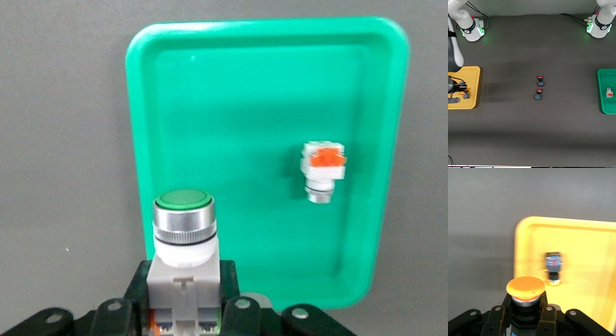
Q: From where this photo was taken, how far away is the spot at pixel (175, 301)? Measure in inches. Just the number.
A: 5.4
Q: From where this photo was taken, how far away is the green-faced button at (182, 243)? Measure in inches. Just the number.
A: 5.5
Q: From where this photo was taken, how far away is the spot at pixel (45, 19)? Measure in inches. Just the number.
A: 12.2
Q: From where this photo was taken, how far away is the spot at pixel (275, 206)? Measure in inches. Just the number.
A: 15.5
Q: From where this photo was taken, how far away is the spot at pixel (241, 92)? Measure in inches. Just the number.
A: 13.6
Q: From where this photo was taken, how far away is the spot at pixel (361, 203)? Measure in inches. Just the number.
A: 14.9
Q: Please report the distance between the lens and the spot at pixel (89, 172). Measure in inches. Just the number.
A: 14.4
